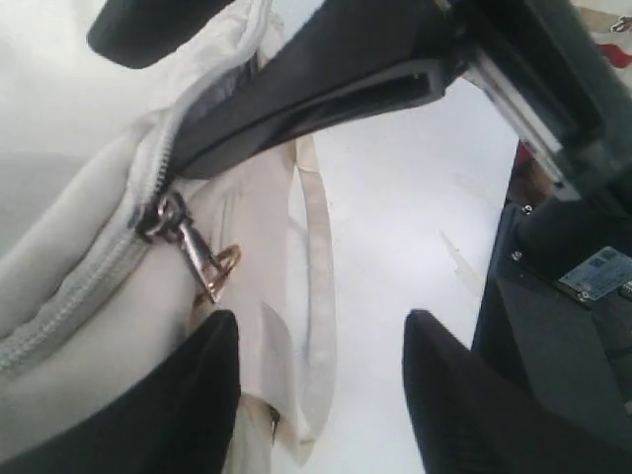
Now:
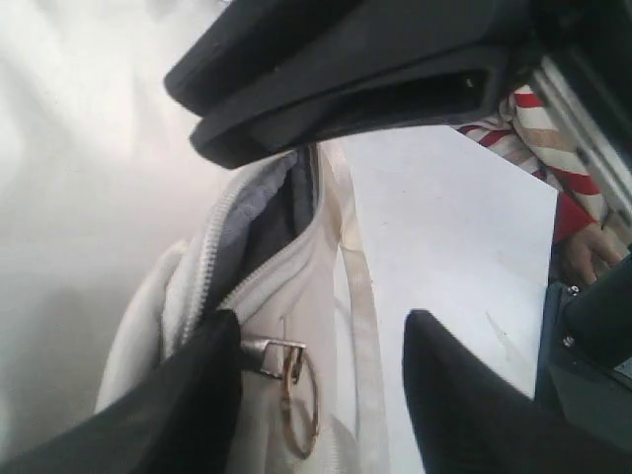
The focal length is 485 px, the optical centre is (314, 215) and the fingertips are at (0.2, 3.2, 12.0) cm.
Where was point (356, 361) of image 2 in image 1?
[311, 274]
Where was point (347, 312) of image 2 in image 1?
[303, 232]
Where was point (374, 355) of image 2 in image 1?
[328, 268]
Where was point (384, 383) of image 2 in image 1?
[335, 290]
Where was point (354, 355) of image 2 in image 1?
[308, 269]
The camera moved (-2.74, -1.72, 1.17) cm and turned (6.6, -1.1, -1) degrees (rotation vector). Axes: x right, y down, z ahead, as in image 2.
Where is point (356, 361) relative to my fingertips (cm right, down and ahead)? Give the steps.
Match in image 1: (311, 274)
Lens distortion: small
With the camera's turn undone = (311, 274) rotated by (-6.6, 1.1, 1) degrees = (319, 332)
Parallax in x = 319 - 356 = -37 px
Pixels from centre = 319 - 314 = 5 px
Depth = (focal length * move right - pixels from centre * move ahead) / parallax = (485 * (-2.74) - 5 * 1.17) / (-37) = (-1328.9 - 5.85) / (-37) = -1334.75 / (-37) = 36.1 cm
Right of the camera = (x - centre x) * depth / focal length = (356 - 314) * 36.1 / 485 = 3.1 cm
Down from the camera = (y - centre y) * depth / focal length = (361 - 215) * 36.1 / 485 = 10.9 cm
Offset = (right, down, depth) - fingertips = (3.1, 10.9, 36.1) - (0.2, 3.2, 12.0) = (2.9, 7.7, 24.1) cm
If I closed now, would that point be between the fingertips? no
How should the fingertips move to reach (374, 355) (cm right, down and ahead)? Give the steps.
Match in image 1: (328, 268)
Lens distortion: small
With the camera's turn undone = (328, 268) rotated by (-6.6, 1.1, 1) degrees = (336, 326)
Parallax in x = 336 - 374 = -38 px
Pixels from centre = 336 - 314 = 22 px
Depth = (focal length * move right - pixels from centre * move ahead) / parallax = (485 * (-2.74) - 22 * 1.17) / (-38) = (-1328.9 - 25.74) / (-38) = -1354.64 / (-38) = 35.6 cm
Right of the camera = (x - centre x) * depth / focal length = (374 - 314) * 35.6 / 485 = 4.4 cm
Down from the camera = (y - centre y) * depth / focal length = (355 - 215) * 35.6 / 485 = 10.3 cm
Offset = (right, down, depth) - fingertips = (4.4, 10.3, 35.6) - (0.2, 3.2, 12.0) = (4.2, 7.1, 23.6) cm
If I closed now, would that point be between the fingertips? no
